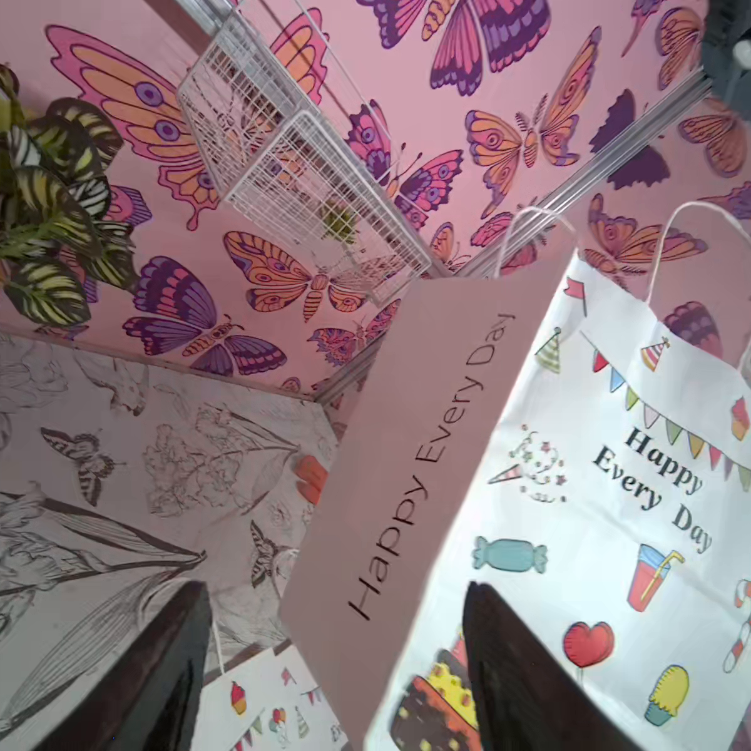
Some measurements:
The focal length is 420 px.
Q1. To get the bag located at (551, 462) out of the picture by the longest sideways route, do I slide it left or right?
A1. Left.

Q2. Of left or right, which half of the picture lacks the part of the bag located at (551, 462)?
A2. Left.

